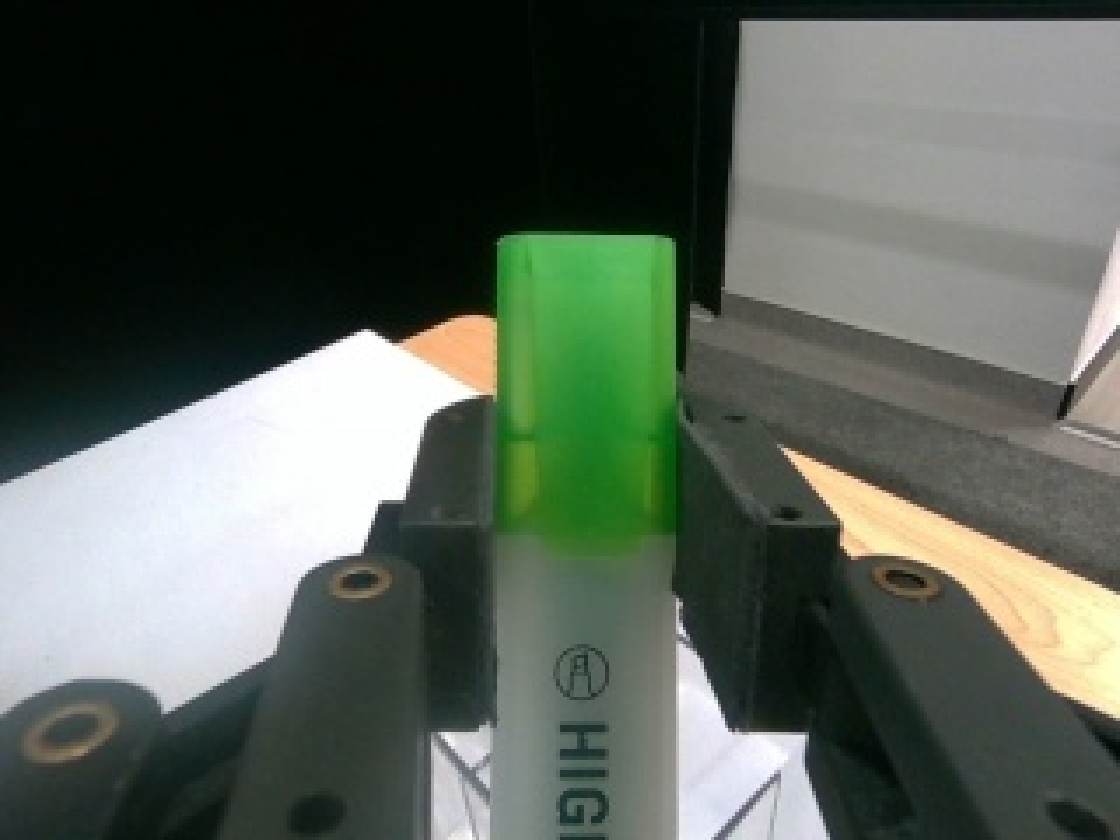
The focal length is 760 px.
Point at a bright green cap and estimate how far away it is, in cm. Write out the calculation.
Pixel: (586, 379)
Opposite edges: (586, 236), (586, 554)
Apparent size = 554 - 236 = 318 px
Real size ≈ 3.9 cm
Distance = focal length × real size / apparent size = 760 × 3.9 / 318 = 9.3 cm
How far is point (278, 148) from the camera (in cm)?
98.2
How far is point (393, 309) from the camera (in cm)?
121.5
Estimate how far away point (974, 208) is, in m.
1.50
